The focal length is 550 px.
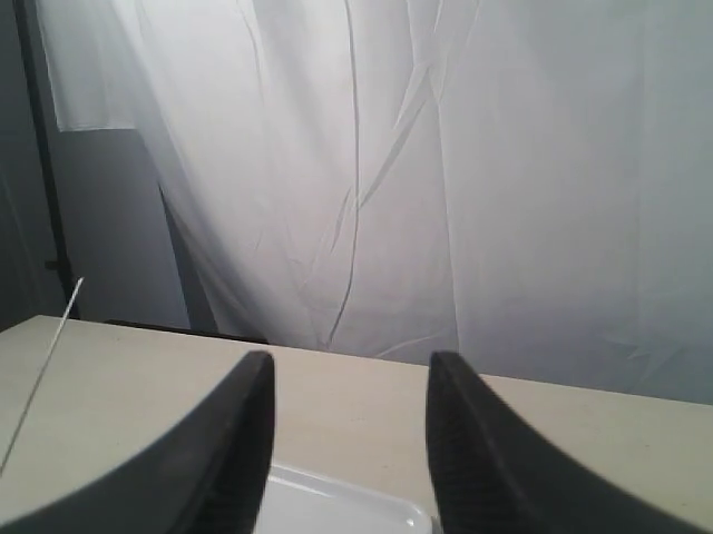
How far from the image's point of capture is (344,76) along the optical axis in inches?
30.42

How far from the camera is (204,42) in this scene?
34.19 inches

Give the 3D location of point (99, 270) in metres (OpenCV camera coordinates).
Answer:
(-0.601, 0.065, 1.303)

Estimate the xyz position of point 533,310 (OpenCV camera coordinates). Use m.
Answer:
(0.248, 0.094, 0.767)

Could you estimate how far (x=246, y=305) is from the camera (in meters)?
1.086

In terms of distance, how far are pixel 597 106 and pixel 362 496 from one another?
50.1 cm

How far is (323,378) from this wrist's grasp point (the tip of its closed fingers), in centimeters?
63.6

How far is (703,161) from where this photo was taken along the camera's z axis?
620mm

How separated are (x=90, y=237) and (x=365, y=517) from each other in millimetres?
1022

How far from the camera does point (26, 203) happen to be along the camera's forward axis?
150.8 cm

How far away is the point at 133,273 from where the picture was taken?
4.147 ft

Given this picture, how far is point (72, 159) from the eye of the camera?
1197mm

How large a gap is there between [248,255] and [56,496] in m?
0.502

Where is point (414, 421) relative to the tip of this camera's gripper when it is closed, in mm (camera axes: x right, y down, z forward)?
(69, 172, 511)

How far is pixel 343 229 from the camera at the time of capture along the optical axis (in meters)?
0.868

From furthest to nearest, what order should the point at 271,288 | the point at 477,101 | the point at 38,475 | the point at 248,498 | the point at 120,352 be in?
the point at 271,288
the point at 120,352
the point at 477,101
the point at 38,475
the point at 248,498

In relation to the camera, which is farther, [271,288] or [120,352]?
[271,288]

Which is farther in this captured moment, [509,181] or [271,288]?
[271,288]

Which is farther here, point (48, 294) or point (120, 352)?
point (48, 294)

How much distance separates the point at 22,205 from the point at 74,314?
1.896 ft

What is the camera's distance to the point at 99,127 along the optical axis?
1.071m

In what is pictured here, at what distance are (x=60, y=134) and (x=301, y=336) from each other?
68.8 cm

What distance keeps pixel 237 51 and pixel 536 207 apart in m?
0.498

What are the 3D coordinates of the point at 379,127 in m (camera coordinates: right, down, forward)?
(0.034, -0.164, 0.775)

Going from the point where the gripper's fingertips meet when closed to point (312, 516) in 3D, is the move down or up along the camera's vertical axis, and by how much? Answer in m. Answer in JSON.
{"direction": "down", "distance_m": 0.219}

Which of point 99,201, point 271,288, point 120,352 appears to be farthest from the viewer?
point 99,201

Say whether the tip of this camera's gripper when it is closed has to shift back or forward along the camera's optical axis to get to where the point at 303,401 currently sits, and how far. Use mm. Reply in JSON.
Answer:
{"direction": "forward", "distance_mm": 572}
